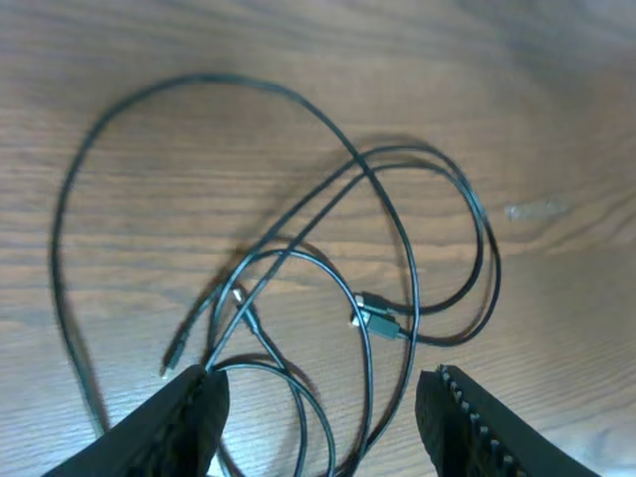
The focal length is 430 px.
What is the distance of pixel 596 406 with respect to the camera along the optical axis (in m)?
0.42

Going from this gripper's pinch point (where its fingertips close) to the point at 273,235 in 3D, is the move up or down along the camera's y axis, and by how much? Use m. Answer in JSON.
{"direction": "up", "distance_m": 0.036}

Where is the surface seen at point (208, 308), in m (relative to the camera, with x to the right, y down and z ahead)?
(-0.075, 0.048, 0.296)

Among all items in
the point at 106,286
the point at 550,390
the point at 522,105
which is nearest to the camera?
the point at 106,286

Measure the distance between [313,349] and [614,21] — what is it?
1.734ft

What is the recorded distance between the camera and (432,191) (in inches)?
14.84

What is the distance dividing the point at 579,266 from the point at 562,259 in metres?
0.03

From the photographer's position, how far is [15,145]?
266 mm

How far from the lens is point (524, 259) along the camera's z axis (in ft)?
1.33

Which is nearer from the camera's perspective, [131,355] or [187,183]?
[131,355]

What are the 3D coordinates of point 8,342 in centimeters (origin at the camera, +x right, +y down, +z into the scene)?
(-18.2, 6.1, 25.3)

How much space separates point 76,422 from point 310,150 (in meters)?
0.24

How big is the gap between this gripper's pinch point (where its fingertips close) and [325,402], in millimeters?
241

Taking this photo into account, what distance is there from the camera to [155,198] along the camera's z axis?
29.3 cm

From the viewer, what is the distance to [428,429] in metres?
0.10

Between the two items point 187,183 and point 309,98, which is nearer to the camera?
point 187,183

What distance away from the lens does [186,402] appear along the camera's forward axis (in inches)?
3.18

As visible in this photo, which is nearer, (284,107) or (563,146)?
(284,107)

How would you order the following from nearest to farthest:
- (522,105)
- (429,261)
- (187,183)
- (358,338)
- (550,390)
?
(187,183), (358,338), (429,261), (550,390), (522,105)

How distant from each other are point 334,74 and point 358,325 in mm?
205

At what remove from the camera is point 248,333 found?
1.001ft

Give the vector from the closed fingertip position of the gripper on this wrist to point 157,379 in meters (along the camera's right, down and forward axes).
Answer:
(-0.105, 0.058, 0.184)

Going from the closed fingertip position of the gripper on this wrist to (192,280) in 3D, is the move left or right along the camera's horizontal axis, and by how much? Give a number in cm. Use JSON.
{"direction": "left", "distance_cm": 8.6}

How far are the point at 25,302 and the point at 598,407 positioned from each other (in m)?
0.50

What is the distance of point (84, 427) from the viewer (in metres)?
0.26

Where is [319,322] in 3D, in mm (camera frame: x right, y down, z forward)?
(2, 63, 325)

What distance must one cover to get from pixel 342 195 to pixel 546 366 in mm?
258
